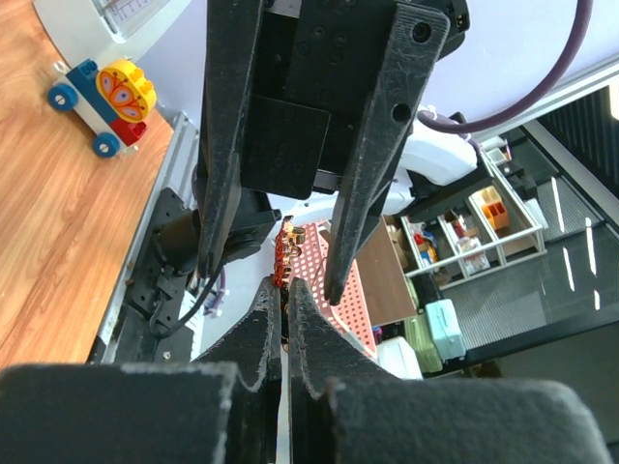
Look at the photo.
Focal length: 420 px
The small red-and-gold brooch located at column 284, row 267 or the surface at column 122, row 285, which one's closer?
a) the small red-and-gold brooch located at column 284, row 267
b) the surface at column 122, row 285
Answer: a)
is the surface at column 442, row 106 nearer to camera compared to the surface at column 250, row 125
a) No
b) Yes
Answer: a)
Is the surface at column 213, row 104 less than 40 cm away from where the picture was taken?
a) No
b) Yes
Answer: b)
